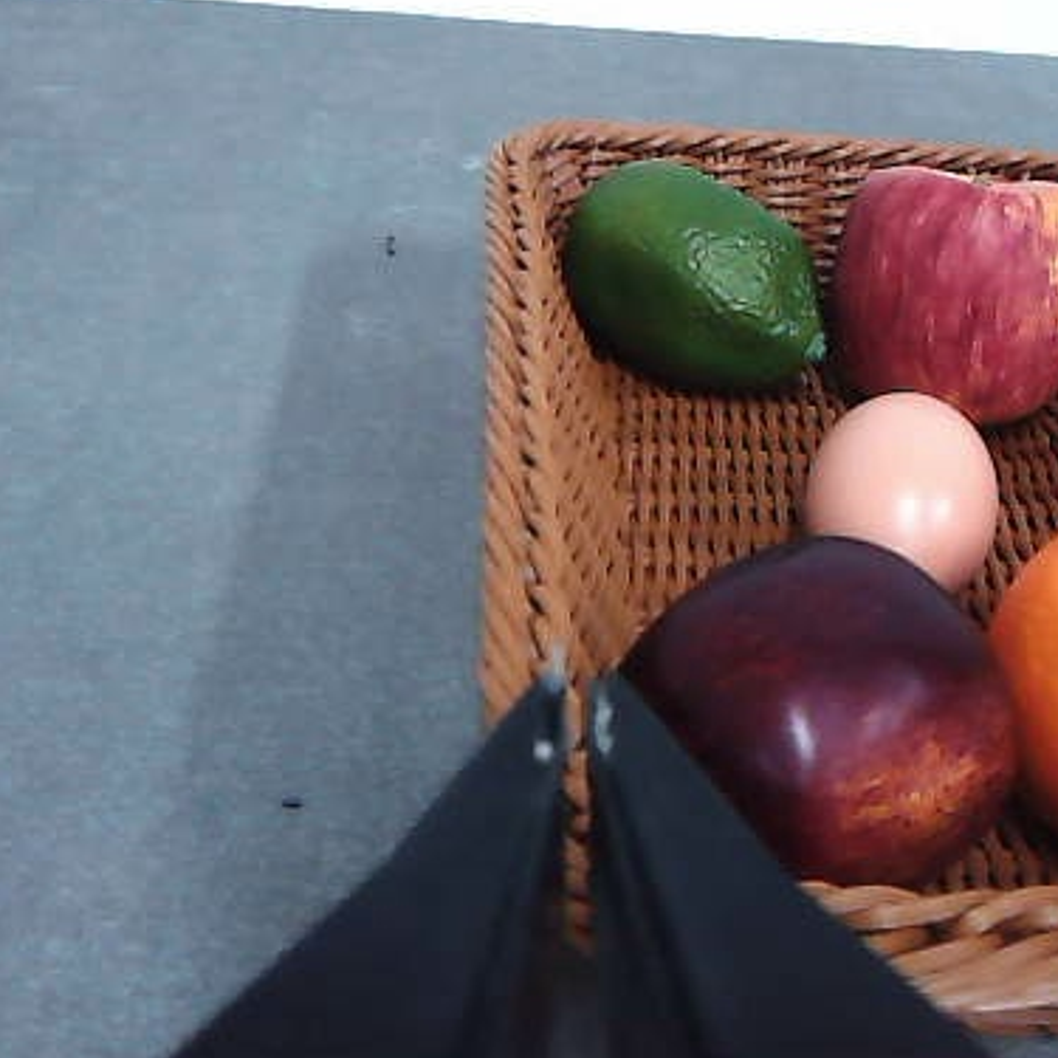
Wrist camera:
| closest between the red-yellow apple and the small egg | The small egg |
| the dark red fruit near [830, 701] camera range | 7.8 inches |
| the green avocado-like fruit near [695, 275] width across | 2.3 inches |
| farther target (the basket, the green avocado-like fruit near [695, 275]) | The green avocado-like fruit |
